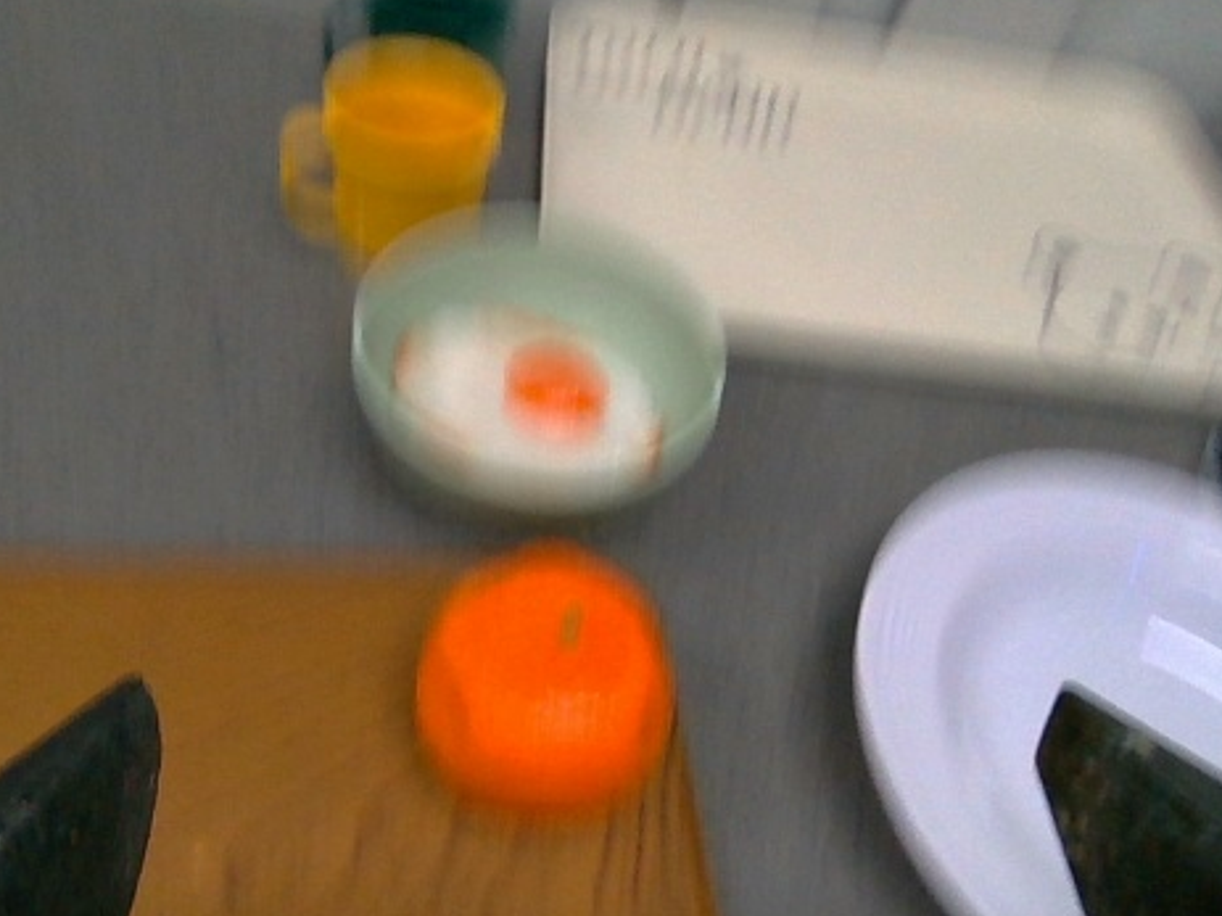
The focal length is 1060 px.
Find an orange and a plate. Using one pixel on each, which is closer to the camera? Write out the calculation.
Orange: at (547, 682), depth ≈ 28.5 cm
Plate: at (1020, 671), depth ≈ 37.8 cm
Comparison: 28.5 < 37.8
Answer: orange
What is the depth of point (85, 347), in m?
0.433
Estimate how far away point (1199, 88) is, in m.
0.638
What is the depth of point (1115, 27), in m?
0.617
